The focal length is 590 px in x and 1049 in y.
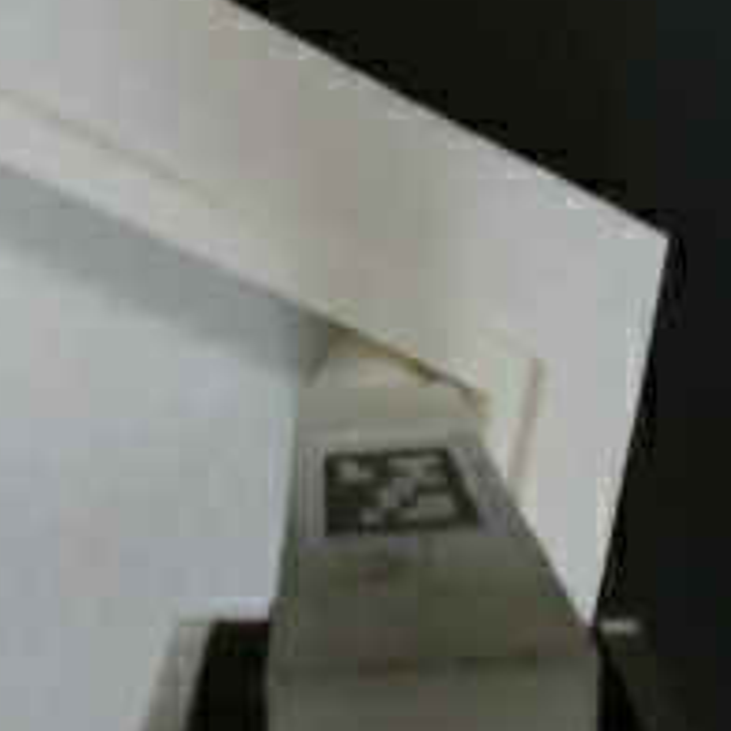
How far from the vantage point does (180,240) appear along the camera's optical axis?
112 millimetres

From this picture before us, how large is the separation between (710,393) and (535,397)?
63mm

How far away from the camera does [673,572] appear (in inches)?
6.25

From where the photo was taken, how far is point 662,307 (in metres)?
0.149

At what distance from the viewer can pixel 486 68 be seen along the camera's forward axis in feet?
0.455

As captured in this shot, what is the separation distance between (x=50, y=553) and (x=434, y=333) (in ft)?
0.325

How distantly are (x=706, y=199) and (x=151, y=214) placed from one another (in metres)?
0.130

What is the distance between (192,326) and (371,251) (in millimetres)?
50

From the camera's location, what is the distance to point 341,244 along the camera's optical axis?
0.114 metres

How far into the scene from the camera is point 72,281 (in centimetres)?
13.6

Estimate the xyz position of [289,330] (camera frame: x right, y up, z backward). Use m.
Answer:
(-0.018, 0.005, -0.142)

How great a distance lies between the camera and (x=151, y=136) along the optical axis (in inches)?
4.28

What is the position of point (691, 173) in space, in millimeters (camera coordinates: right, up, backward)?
(80, 27, -146)

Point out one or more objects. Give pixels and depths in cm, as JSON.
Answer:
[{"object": "leg", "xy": [408, 501], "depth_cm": 7.6}]

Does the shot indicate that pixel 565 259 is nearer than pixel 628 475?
Yes

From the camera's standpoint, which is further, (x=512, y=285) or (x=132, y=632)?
(x=132, y=632)

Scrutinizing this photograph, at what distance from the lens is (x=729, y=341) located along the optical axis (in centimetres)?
15.2

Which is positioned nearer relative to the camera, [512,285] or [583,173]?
[512,285]
